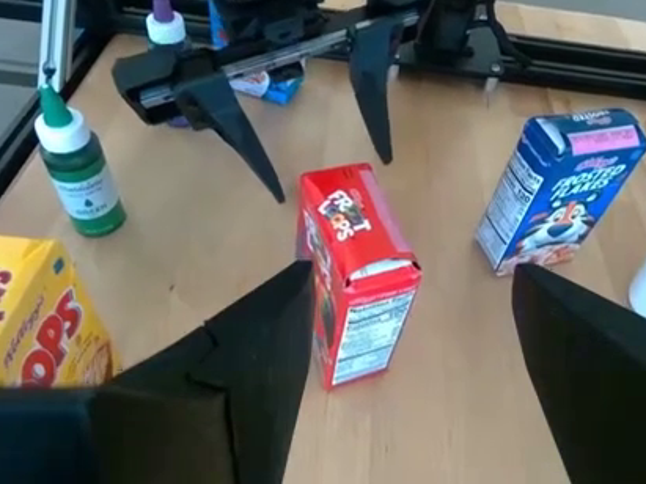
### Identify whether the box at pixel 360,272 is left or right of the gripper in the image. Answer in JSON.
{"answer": "left"}

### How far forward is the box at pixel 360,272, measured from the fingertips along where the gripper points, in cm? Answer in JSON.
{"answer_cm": 10.7}

